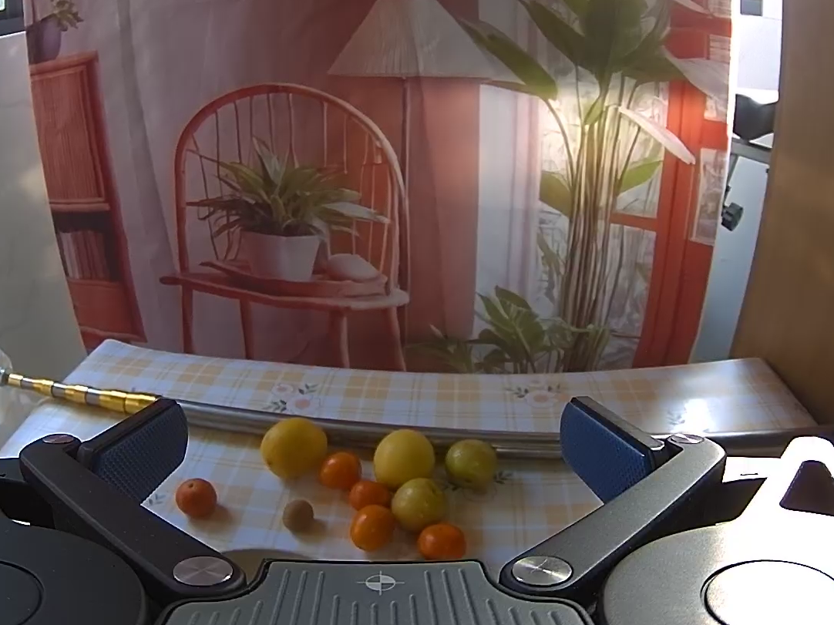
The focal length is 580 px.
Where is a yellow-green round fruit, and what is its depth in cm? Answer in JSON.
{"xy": [406, 454], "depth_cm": 48.4}
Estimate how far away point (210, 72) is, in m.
0.865
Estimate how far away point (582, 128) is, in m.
0.777
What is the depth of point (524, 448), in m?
0.513
